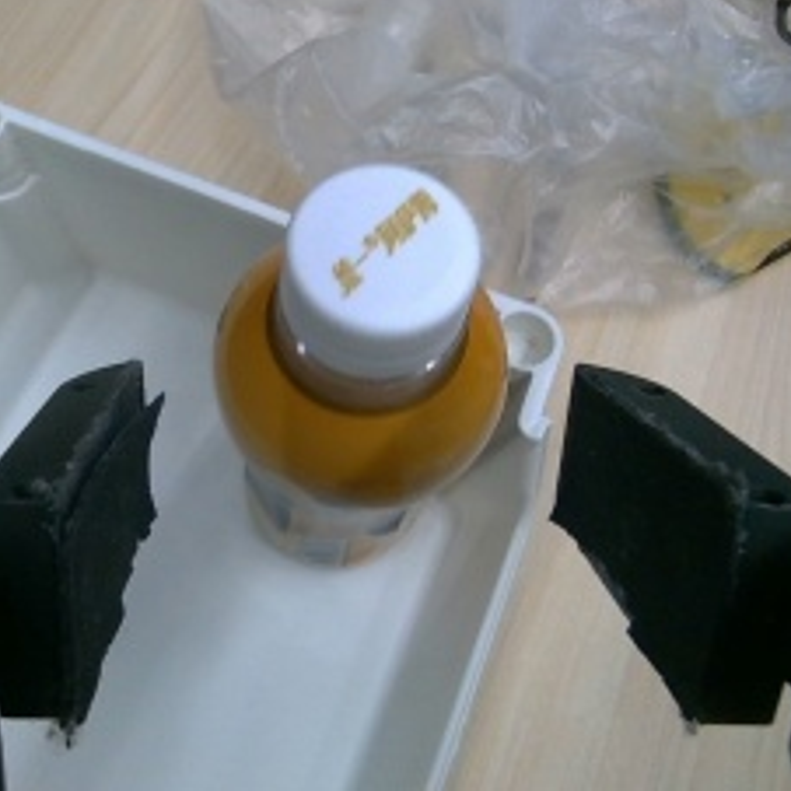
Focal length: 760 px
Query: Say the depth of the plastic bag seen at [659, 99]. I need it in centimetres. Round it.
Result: 26 centimetres
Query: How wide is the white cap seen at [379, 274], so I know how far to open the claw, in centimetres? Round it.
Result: 3 centimetres
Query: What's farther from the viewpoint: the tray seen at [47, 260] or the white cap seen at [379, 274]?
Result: The tray
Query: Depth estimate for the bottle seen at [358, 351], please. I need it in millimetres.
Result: 115 millimetres
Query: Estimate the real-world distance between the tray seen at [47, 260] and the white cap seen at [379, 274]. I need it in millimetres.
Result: 204 millimetres
